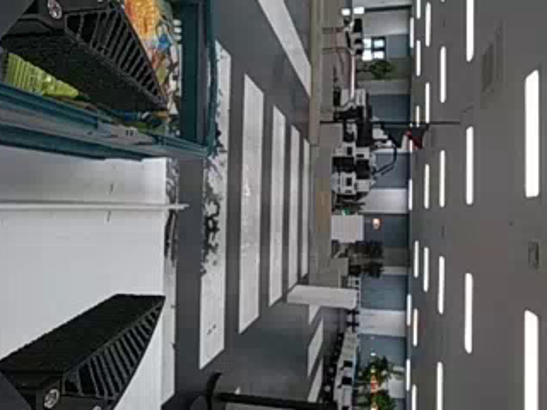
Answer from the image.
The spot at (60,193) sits 17.8 in from the camera.
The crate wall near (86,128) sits 10.6 in from the camera.
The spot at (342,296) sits 197.9 in from the camera.
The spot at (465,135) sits 245.6 in from the camera.
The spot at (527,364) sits 139.2 in from the camera.
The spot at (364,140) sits 386.3 in from the camera.
